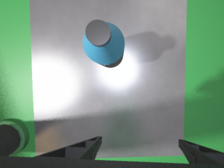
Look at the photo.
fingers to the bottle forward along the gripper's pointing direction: 5 cm.
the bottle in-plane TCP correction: Left 4 cm / up 10 cm.
